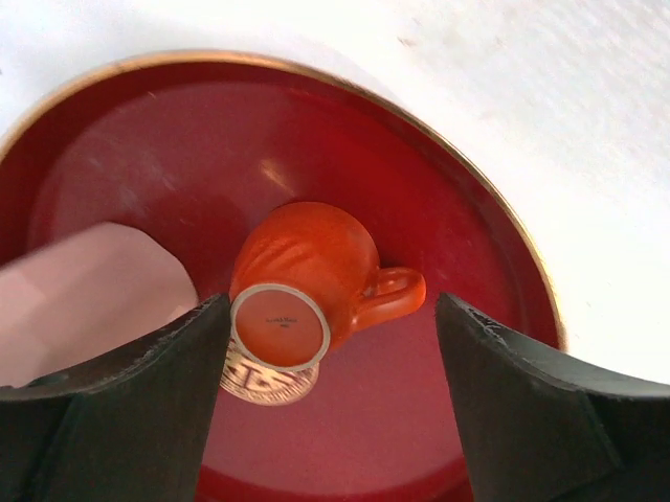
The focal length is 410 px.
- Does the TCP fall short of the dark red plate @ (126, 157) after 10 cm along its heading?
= No.
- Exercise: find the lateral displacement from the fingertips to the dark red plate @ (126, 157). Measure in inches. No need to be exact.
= left 4
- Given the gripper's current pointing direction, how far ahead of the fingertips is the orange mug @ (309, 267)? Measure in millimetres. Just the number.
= 9
